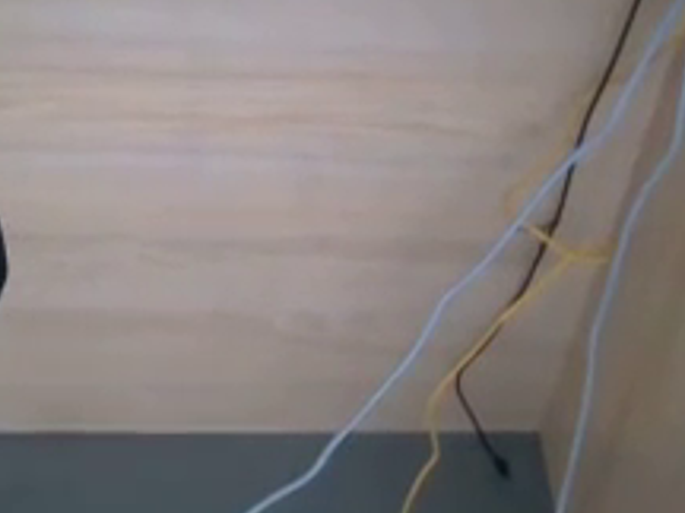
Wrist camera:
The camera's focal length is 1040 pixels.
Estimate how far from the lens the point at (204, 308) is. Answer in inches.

Roughly 42.6 in.

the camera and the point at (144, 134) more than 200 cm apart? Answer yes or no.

no

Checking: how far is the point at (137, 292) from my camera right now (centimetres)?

The point at (137, 292) sits about 106.0 cm away.

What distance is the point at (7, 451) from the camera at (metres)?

Close to 1.188 m.

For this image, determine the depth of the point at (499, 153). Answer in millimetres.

Roughly 956 mm from the viewpoint.

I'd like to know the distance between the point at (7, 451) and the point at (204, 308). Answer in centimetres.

My estimate is 30.3 cm.

